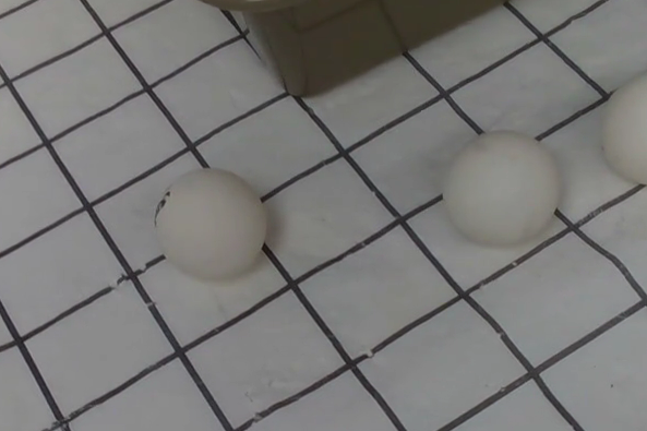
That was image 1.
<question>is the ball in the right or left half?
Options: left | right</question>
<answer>left</answer>
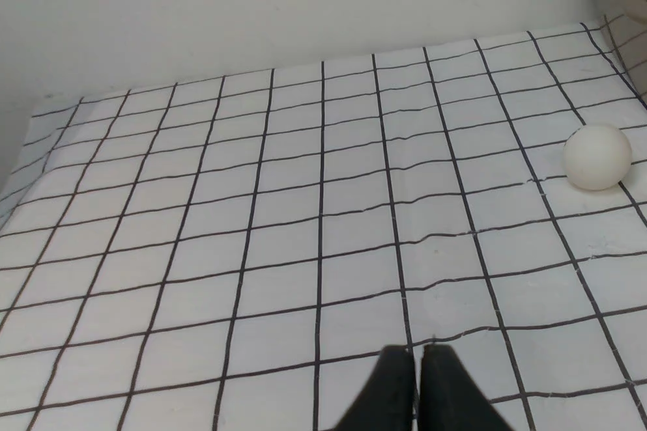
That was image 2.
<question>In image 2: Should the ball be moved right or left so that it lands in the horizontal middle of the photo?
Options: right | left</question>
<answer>left</answer>
